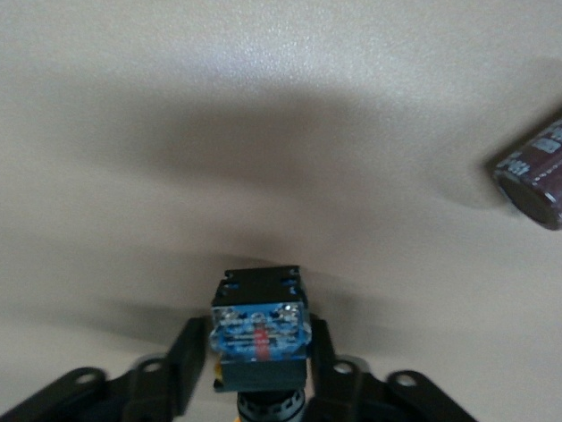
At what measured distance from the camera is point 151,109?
0.128m

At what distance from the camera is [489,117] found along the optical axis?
126 millimetres

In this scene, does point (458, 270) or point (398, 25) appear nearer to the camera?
point (398, 25)

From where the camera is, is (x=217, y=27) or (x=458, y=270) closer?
(x=217, y=27)

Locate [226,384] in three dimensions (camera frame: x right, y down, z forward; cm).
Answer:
(-2.1, 6.5, 12.9)

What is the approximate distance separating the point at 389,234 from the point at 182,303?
0.308ft

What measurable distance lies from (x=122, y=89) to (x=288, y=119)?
61mm

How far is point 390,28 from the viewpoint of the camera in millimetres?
118

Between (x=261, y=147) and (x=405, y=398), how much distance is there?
0.312 ft

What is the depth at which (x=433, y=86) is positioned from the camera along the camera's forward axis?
12.3 cm

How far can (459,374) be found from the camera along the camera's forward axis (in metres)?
0.162

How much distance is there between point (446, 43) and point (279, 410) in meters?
0.149

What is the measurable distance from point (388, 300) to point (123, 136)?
0.128 metres

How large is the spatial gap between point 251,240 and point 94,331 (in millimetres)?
87

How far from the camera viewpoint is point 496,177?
0.414 feet

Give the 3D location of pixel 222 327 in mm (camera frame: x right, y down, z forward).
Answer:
(-21, 42, 124)

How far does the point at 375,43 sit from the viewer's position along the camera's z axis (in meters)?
0.119

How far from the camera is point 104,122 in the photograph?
0.129m

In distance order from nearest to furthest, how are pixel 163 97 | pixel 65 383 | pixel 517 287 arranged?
pixel 65 383 < pixel 163 97 < pixel 517 287

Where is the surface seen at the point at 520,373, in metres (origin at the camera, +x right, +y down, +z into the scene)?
(0.113, 0.077, 0.162)

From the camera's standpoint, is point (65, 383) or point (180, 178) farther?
point (180, 178)

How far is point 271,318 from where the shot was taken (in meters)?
0.122

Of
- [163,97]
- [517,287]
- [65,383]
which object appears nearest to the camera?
[65,383]
